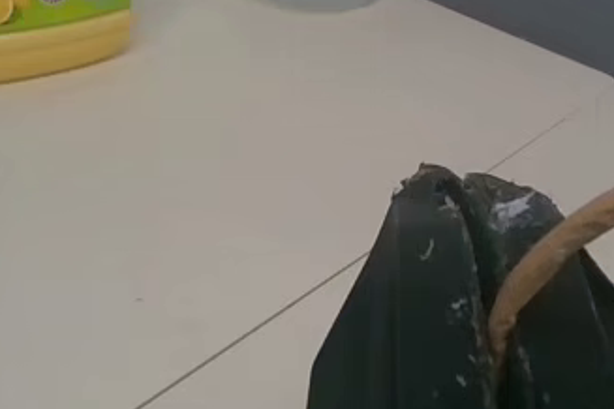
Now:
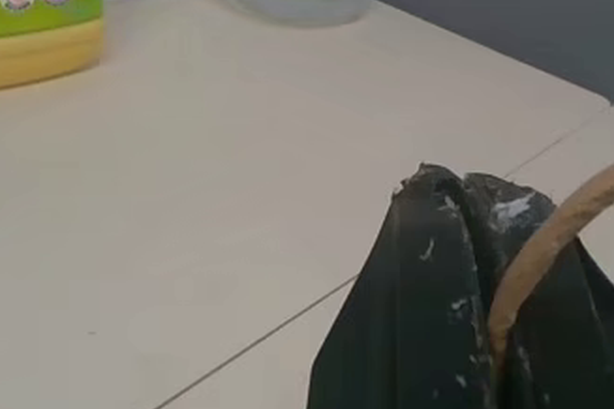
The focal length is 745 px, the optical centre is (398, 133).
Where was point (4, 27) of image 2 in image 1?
[41, 18]
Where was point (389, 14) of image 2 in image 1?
out of view
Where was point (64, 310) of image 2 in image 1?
[112, 278]
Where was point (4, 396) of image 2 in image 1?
[64, 353]
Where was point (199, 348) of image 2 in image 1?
[235, 310]
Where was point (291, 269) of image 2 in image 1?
[316, 239]
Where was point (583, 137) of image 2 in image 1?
[588, 114]
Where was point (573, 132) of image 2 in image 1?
[579, 109]
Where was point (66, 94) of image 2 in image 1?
[99, 80]
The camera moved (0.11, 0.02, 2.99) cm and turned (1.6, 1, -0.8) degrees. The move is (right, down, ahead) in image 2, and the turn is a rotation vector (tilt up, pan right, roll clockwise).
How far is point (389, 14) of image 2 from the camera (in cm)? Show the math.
In image 1: out of view, so can't triangulate
Depth by eye ≈ 78.9 cm
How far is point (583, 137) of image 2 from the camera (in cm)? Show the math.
In image 1: (588, 114)
Lens distortion: small
Corrected for the turn = (588, 114) rotated by (-1.6, -1, 0.8) degrees = (574, 137)
Parallax in x = 574 - 583 = -9 px, too small to triangulate
Depth by eye ≈ 59.5 cm
